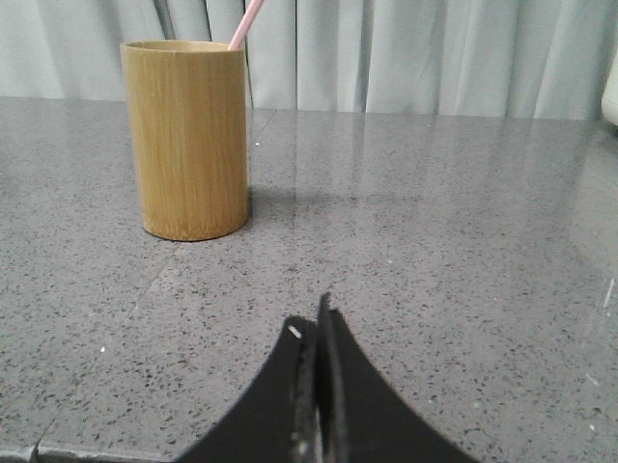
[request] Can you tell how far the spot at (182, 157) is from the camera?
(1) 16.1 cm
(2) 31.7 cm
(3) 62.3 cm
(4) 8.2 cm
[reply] 2
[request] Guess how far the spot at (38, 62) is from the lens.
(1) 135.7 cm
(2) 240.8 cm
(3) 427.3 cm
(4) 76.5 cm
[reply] 4
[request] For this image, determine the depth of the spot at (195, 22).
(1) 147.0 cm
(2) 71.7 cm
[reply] 2
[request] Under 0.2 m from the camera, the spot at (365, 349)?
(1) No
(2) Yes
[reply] 1
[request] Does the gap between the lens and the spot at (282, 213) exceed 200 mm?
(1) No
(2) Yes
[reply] 2
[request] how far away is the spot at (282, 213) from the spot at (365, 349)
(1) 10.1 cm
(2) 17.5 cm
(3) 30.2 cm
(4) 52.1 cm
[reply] 2
